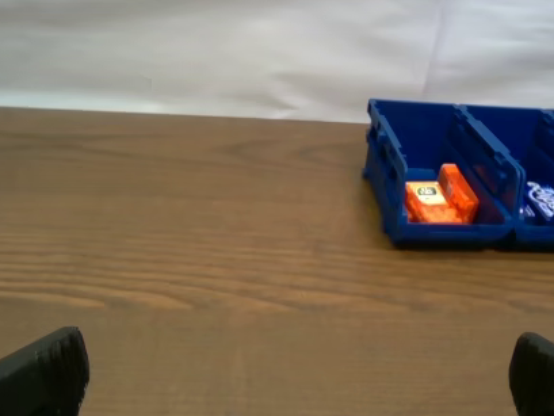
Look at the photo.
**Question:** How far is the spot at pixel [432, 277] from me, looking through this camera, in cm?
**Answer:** Roughly 36 cm.

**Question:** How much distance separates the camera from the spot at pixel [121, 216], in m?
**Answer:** 0.40 m.

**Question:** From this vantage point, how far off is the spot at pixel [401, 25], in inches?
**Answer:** That's 21 in.

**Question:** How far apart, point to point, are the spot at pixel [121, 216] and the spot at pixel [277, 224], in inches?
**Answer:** Just about 6 in.

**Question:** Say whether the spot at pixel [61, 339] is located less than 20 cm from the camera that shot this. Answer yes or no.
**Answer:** yes

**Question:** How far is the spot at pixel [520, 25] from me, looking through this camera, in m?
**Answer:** 0.52 m.

